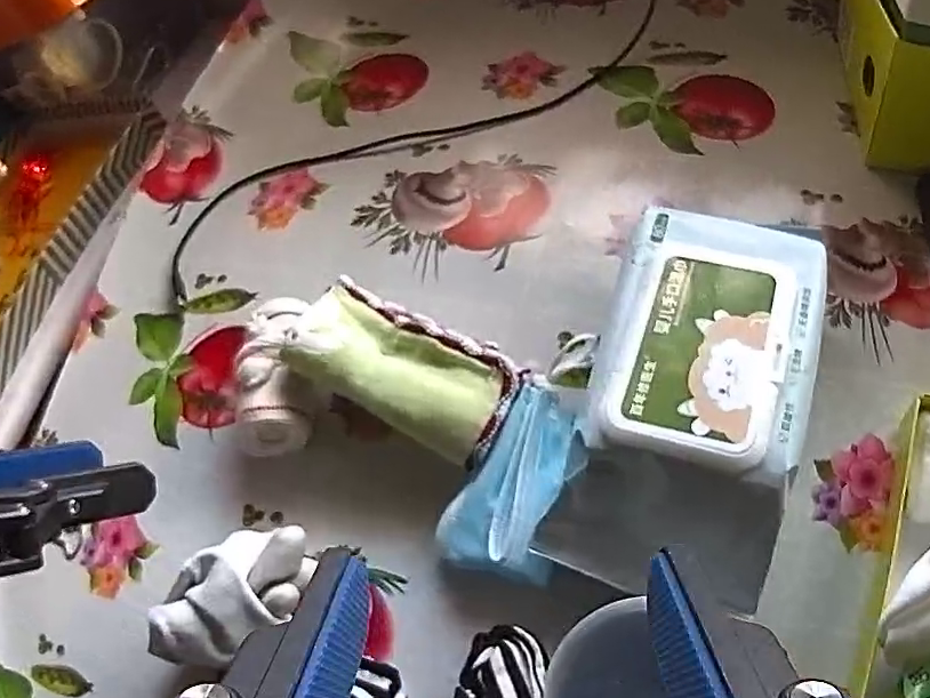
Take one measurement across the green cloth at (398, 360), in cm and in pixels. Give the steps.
Real span: about 4.4 cm
Endpoints: (369, 412), (415, 332)
Span in the image = sqrt((415 - 369)^2 + (412 - 332)^2) = 92 px
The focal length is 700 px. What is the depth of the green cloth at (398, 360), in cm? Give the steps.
Depth = focal length * real span / span in the image = 700 * 4.4 / 92 = 33.5 cm
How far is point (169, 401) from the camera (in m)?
0.39
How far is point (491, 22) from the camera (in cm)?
50.4
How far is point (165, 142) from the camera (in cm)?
44.6
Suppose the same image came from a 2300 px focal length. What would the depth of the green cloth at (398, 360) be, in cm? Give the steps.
Depth = focal length * real span / span in the image = 2300 * 4.4 / 92 = 110.0 cm
